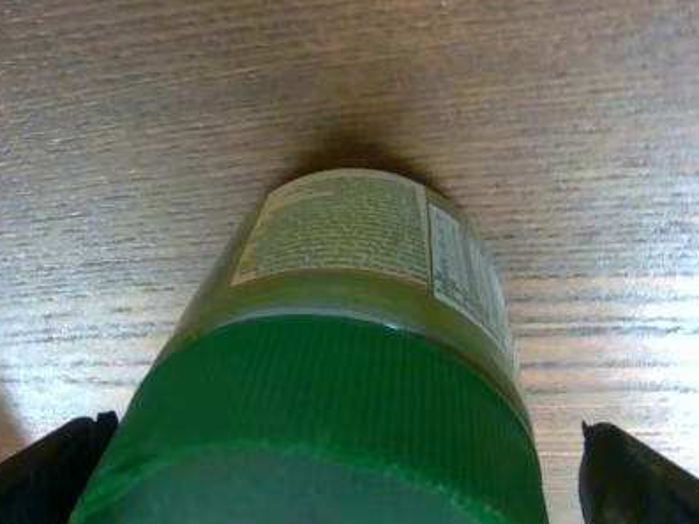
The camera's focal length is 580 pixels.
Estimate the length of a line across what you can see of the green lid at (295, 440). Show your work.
Real size ≈ 5.8 cm
Edge pixels: (113, 440), (530, 440)
Apparent size = 530 − 113 = 417 px
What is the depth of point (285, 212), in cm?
11.4
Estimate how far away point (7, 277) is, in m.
0.160
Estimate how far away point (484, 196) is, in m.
0.131
